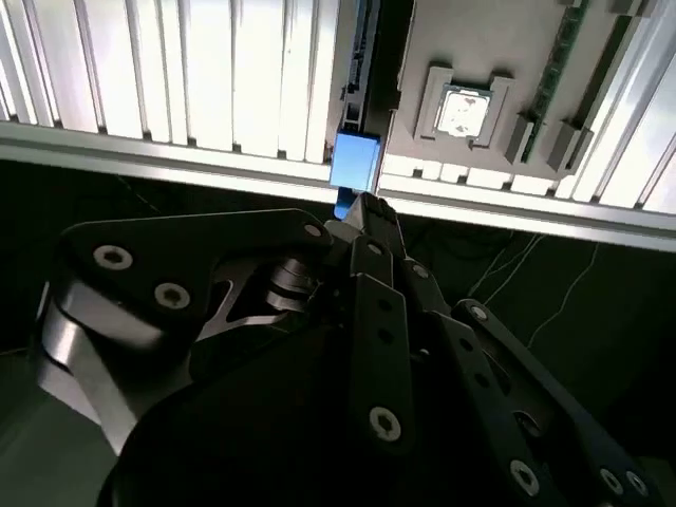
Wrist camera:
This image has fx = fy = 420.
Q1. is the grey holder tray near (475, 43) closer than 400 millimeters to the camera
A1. yes

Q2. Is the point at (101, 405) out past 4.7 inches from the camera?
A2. no

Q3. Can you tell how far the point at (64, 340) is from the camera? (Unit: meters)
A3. approx. 0.076 meters

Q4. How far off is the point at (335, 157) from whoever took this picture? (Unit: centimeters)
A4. approx. 19.9 centimeters

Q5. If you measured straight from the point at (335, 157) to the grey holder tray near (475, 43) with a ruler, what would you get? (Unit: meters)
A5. approx. 0.178 meters

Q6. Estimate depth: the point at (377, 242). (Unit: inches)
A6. approx. 5.0 inches

